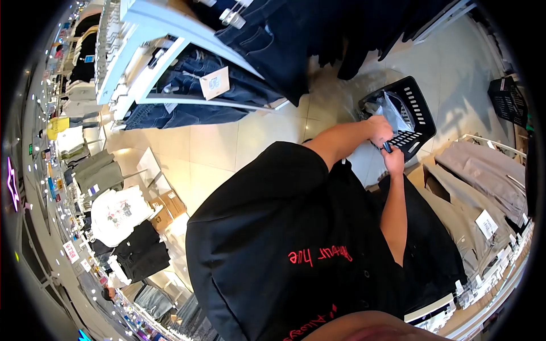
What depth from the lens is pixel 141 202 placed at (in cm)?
149.0

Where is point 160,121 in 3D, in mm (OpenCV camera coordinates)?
(-395, -199, 500)

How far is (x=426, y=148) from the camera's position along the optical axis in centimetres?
106.4

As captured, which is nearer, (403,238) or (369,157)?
(403,238)

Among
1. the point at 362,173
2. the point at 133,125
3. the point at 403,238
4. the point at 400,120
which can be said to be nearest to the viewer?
the point at 403,238

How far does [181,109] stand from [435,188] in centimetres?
158.5

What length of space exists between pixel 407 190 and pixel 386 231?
725mm

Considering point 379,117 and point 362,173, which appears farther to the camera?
point 362,173

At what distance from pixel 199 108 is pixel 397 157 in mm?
753

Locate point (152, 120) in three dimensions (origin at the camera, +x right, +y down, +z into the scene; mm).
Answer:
(-409, -197, 472)

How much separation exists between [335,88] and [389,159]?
0.931 meters

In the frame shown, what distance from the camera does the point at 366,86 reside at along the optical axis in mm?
1146

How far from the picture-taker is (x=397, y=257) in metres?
0.292

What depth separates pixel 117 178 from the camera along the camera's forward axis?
1.307 metres

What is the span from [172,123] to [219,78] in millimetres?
249

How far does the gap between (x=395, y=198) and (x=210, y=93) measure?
674 mm

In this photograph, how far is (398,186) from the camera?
446mm

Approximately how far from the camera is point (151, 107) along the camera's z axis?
417 millimetres

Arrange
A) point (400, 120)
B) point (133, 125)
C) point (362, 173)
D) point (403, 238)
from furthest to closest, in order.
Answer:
1. point (362, 173)
2. point (400, 120)
3. point (133, 125)
4. point (403, 238)

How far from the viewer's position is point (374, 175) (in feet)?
4.222

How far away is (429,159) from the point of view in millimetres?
1018

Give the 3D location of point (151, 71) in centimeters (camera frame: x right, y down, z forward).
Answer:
(-26.8, -23.5, 26.1)
